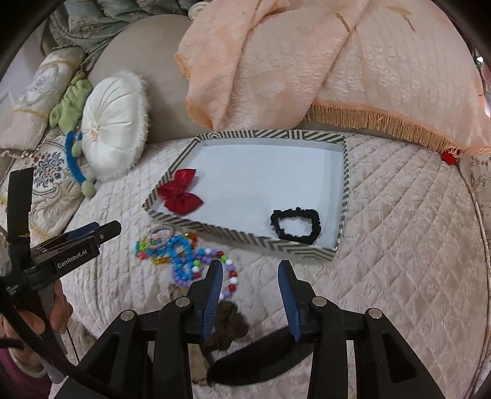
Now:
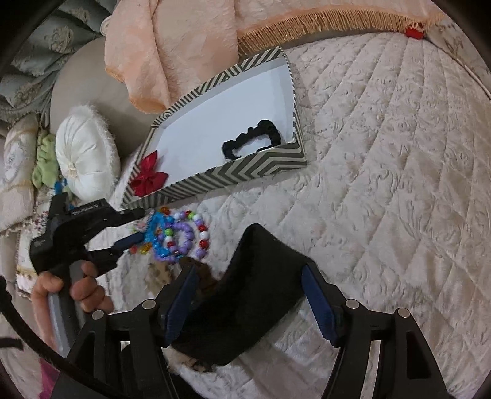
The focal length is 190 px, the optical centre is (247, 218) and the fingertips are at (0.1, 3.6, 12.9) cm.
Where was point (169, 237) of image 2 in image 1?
[196, 268]
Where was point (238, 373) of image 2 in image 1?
[235, 392]
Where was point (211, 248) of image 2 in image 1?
[238, 293]
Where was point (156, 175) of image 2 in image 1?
[190, 196]
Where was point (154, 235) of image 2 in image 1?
[175, 254]
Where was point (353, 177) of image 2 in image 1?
[357, 281]
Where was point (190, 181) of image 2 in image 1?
[232, 232]
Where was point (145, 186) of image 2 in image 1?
[176, 202]
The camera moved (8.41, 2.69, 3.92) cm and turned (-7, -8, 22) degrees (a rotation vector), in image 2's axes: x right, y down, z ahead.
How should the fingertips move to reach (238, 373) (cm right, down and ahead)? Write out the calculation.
Same point in image 1: (235, 392)
Lens distortion: too large to triangulate
Depth ≈ 12.3 cm
Right of the camera ≈ -0.7 cm
Down from the camera ≈ 13.5 cm
Offset = (right, down, depth) - fingertips = (-0.7, 13.5, 12.3) - (0.1, 3.6, 12.9) = (-0.8, 9.9, -0.6) cm
Between the fingers? no
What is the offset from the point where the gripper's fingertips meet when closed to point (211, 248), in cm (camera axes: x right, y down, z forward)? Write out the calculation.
Same point in image 1: (238, 293)
Lens distortion: small
With the camera's turn undone = (238, 293) rotated by (7, 8, -22) degrees = (288, 262)
Parallax in x = 288 - 211 = 77 px
Pixels from centre = 288 - 247 = 41 px
Depth = (focal length * move right - pixels from centre * move ahead) / parallax = (190 * 8.41 - 41 * 3.92) / 77 = (1597.9 - 160.72) / 77 = 1437.18 / 77 = 18.7 cm
Right of the camera = (x - centre x) * depth / focal length = (211 - 247) * 18.7 / 190 = -3.5 cm
Down from the camera = (y - centre y) * depth / focal length = (248 - 218) * 18.7 / 190 = 3.0 cm
Offset = (right, down, depth) - fingertips = (-3.5, 3.0, 18.7) - (0.1, 3.6, 12.9) = (-3.6, -0.6, 5.8) cm
Between the fingers? no
